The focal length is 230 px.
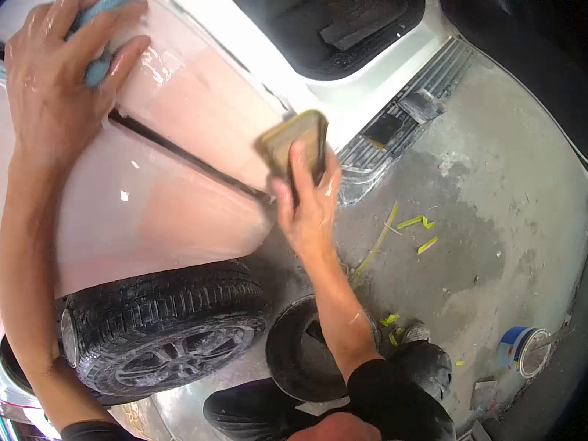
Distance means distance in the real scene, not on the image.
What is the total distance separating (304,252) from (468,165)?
916mm

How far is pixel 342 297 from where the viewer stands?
337mm

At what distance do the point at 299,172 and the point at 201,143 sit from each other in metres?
0.118

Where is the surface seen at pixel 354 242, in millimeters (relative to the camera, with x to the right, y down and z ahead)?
(243, 87, 888)

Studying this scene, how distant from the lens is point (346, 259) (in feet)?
2.852

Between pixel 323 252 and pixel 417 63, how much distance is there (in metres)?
0.578

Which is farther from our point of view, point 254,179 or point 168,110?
point 254,179

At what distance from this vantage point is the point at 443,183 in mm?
786

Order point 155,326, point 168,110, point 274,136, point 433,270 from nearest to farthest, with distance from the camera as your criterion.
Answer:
point 168,110 → point 274,136 → point 155,326 → point 433,270

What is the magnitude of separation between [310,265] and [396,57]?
1.826ft

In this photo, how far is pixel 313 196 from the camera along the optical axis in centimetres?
28.1

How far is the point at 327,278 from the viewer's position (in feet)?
1.081

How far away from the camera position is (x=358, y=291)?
2.614 ft

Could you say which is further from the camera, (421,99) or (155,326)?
(421,99)

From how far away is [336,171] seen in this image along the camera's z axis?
0.289 meters

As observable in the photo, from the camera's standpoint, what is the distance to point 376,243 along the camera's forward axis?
0.842 meters

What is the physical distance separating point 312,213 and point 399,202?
71.4 centimetres

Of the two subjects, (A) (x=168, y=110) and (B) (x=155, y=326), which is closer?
(A) (x=168, y=110)

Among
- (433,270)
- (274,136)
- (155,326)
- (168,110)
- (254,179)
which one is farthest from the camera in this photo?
(433,270)

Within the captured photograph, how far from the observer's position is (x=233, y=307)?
487 millimetres

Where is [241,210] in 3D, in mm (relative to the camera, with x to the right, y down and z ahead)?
(-77, -14, 329)

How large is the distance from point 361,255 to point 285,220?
2.034ft

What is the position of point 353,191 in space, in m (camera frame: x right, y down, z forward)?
(0.146, -0.070, 0.535)
